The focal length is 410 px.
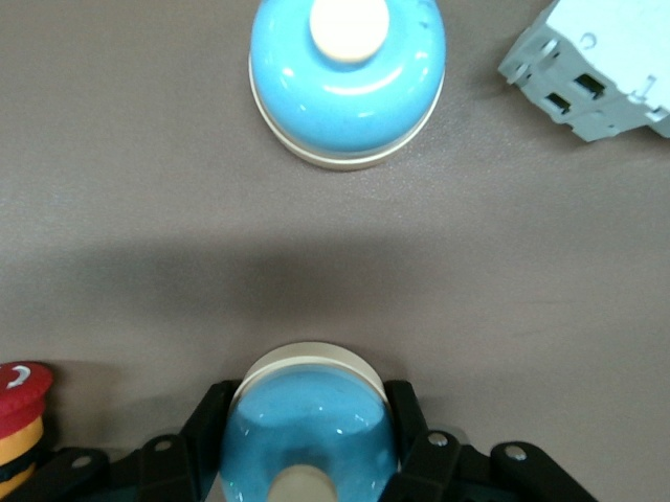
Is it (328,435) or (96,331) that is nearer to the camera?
(328,435)

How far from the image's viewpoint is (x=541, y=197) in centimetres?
14.3

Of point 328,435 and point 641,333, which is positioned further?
point 641,333

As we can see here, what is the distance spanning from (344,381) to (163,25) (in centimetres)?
13.6

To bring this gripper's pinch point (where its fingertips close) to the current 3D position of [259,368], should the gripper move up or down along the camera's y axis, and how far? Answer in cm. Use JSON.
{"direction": "up", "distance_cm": 2.0}

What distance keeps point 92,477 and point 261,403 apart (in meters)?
0.04

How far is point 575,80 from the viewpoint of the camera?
117 mm

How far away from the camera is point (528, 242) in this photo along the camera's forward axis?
0.14m

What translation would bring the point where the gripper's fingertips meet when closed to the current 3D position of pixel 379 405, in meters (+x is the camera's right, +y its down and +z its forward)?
(0.024, -0.011, -0.036)

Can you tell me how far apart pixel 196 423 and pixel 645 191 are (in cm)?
17.1

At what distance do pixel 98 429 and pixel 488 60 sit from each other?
0.645 feet

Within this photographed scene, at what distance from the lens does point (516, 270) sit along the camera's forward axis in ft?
0.48

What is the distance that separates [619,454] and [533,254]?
0.274ft

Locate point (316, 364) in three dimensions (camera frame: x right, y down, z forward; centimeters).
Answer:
(-0.7, 3.7, 13.5)

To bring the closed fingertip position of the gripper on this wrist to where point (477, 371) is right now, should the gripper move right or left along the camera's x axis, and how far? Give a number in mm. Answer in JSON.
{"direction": "right", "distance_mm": 63}

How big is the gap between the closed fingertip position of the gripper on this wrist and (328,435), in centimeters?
4.9

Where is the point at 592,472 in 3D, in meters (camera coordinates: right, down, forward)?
(0.096, 0.083, 0.152)

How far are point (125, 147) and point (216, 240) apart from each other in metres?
0.05

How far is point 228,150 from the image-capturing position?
0.14 meters

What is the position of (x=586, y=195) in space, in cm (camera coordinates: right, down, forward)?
(8.9, -2.1, 14.3)

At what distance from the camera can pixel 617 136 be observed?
141 millimetres

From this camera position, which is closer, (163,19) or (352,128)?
(352,128)

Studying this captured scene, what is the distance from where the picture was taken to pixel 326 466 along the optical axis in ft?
0.37

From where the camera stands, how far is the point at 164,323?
0.15 m

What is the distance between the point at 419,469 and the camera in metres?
0.10
